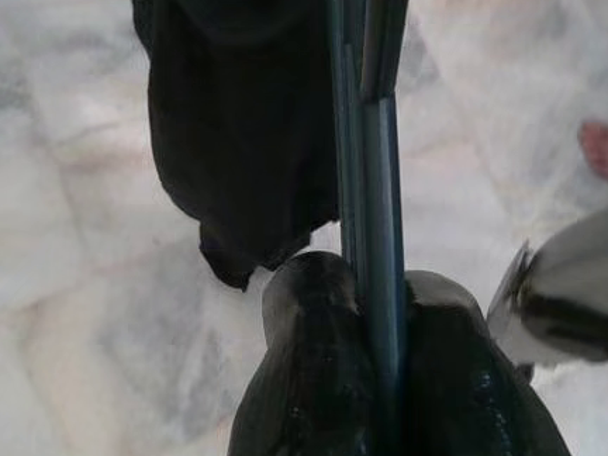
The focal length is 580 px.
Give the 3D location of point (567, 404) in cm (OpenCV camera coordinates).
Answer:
(35.3, 23.6, 76.0)

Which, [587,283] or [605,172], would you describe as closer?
[587,283]

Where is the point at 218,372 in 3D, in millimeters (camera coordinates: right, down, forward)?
(-107, 183, 729)

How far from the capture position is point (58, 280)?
2.421ft

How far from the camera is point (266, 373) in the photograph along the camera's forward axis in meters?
0.070

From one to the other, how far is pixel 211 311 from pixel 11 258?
263mm

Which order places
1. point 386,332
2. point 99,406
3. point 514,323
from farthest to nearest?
point 99,406, point 514,323, point 386,332

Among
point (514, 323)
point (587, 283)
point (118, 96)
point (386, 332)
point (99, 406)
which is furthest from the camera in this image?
point (118, 96)

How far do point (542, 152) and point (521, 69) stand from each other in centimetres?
14.7

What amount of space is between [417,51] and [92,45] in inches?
19.38

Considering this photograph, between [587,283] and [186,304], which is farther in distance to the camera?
[186,304]

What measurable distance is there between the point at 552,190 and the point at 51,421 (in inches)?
29.56

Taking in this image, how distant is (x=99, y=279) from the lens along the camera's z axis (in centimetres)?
74.4

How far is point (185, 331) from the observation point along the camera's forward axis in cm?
73.7

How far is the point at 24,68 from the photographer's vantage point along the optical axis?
0.819 meters

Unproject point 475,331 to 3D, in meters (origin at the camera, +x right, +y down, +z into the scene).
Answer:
(0.021, 0.013, 0.070)

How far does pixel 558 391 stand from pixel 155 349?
1.749 ft

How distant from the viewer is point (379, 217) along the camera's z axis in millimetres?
75

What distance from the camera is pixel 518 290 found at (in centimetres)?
43.9

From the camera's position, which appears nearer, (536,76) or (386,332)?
(386,332)

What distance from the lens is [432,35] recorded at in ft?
3.007

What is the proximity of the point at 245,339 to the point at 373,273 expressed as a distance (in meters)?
0.691

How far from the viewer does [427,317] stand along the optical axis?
0.234ft
